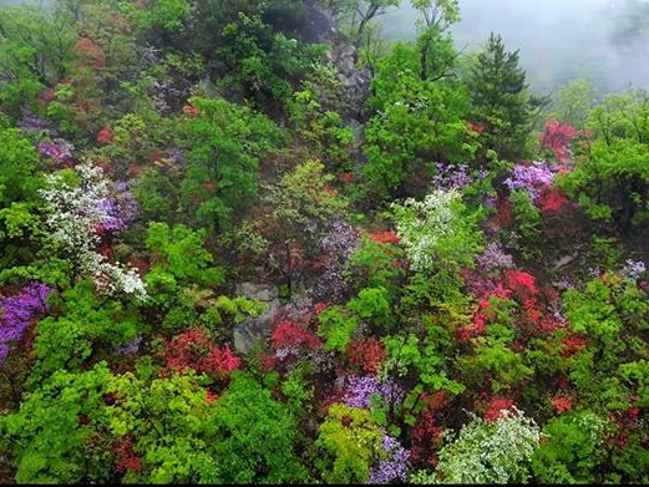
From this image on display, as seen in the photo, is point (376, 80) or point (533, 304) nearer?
point (533, 304)

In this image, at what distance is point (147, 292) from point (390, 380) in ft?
29.0

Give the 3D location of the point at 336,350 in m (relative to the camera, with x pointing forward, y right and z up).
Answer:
(16.94, 0.47, -3.89)

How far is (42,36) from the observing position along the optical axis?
2349 cm

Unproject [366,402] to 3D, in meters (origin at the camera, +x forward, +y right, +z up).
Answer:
(15.28, 1.41, -5.24)

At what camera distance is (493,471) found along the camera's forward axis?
13.8m

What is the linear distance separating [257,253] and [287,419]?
7.93 metres

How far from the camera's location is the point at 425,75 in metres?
24.7

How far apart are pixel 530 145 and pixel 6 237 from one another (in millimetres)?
22920

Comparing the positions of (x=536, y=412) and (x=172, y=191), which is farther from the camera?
(x=172, y=191)

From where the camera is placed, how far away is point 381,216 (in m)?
20.2

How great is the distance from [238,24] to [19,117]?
37.1 feet

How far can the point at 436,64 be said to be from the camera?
24771mm

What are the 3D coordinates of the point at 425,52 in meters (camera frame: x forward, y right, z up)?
(24.51, 5.38, 10.12)

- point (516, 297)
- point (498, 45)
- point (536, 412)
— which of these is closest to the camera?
point (536, 412)

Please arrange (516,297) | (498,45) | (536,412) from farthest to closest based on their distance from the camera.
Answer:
(498,45) → (516,297) → (536,412)

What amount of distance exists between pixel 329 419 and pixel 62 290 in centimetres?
970

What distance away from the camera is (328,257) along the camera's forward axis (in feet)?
63.3

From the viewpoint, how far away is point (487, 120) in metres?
22.5

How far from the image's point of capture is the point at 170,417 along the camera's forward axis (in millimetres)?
13143

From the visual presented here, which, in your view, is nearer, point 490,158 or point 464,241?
point 464,241

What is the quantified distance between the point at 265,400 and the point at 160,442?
2.96 m

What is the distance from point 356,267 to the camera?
18985 mm
